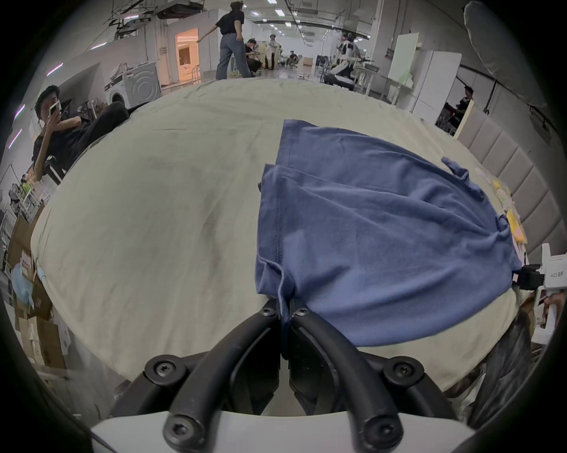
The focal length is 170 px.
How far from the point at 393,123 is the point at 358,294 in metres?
0.570

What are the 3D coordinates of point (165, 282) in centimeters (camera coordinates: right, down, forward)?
(-9.5, 4.5, 11.0)

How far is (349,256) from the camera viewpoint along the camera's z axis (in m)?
0.139

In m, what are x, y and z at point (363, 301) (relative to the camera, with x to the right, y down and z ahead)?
(0.064, 0.059, 0.116)

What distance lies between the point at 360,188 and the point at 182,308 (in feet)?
0.701

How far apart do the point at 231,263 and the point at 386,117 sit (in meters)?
0.652

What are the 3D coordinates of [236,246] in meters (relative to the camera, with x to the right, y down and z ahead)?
(-0.039, 0.016, 0.134)

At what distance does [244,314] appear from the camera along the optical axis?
10.8 cm

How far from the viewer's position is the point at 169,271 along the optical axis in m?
0.115

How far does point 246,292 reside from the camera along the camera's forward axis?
0.381 feet

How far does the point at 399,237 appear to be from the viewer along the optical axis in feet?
0.493

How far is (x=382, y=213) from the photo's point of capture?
16.5 centimetres

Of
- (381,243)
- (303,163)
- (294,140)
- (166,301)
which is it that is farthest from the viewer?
(294,140)

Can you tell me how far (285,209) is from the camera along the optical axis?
0.156 m

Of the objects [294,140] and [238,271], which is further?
[294,140]

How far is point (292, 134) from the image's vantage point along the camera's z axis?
0.784ft

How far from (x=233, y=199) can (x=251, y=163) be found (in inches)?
2.42

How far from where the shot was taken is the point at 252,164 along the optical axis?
19.3cm

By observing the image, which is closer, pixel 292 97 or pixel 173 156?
pixel 173 156

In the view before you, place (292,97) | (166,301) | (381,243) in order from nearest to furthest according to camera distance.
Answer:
1. (166,301)
2. (381,243)
3. (292,97)

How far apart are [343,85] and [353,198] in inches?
159.78

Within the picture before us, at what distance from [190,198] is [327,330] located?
0.549 feet

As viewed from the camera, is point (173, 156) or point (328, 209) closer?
point (328, 209)
